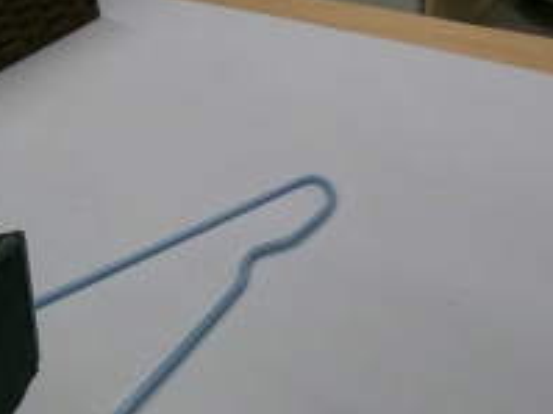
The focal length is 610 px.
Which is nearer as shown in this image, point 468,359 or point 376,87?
point 468,359

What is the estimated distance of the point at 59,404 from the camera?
24.4cm

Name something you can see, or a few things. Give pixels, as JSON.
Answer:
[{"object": "hanger", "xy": [201, 332]}]

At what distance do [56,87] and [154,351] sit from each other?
272 mm

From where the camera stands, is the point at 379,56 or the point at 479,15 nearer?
the point at 379,56

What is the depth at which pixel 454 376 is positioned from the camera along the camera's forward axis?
0.785ft

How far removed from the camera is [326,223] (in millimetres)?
315

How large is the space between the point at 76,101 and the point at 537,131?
0.311 metres

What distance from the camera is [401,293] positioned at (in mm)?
275

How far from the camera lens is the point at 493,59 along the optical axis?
451 mm

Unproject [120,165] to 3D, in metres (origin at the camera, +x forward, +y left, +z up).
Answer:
(0.372, 0.097, 0.026)

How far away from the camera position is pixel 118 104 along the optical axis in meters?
0.427

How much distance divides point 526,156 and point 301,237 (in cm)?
13.9

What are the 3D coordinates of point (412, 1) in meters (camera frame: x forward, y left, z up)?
(1.472, -0.326, 0.495)

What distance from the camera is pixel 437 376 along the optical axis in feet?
0.787

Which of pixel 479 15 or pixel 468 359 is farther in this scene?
pixel 479 15

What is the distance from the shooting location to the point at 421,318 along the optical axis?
263 mm

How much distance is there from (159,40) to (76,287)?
276mm
